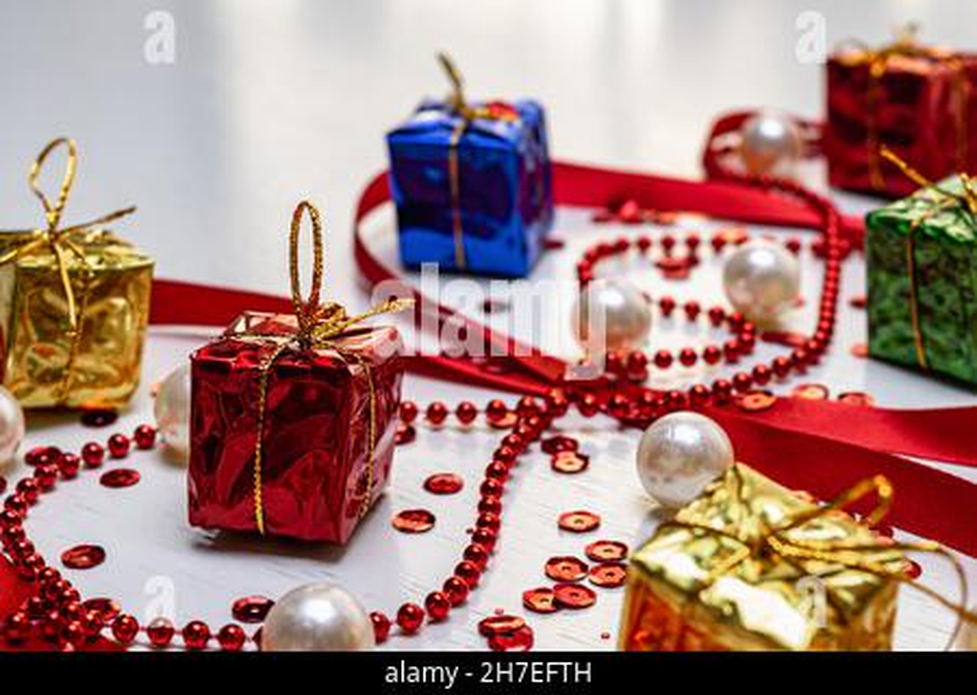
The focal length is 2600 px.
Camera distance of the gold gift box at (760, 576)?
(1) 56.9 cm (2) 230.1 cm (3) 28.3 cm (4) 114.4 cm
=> 3
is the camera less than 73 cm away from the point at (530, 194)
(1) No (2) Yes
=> 2
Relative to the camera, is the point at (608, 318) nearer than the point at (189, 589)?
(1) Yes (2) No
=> 2
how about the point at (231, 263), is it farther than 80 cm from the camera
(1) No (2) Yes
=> 1
